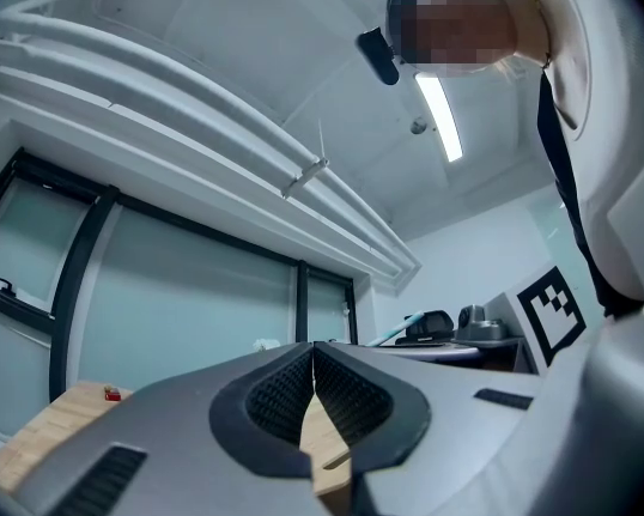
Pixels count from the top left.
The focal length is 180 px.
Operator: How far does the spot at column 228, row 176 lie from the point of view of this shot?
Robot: Looks like 101.7 cm.
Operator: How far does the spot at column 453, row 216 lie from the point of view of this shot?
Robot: Looks like 256.6 cm.
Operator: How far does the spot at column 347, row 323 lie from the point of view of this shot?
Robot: Looks like 213.4 cm.
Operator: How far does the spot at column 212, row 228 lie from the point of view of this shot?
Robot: Looks like 117.4 cm.
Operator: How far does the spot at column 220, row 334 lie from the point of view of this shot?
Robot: Looks like 106.8 cm.
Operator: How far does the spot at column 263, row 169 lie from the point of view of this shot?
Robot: Looks like 98.4 cm.
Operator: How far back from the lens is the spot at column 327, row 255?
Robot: 172.9 cm or so.
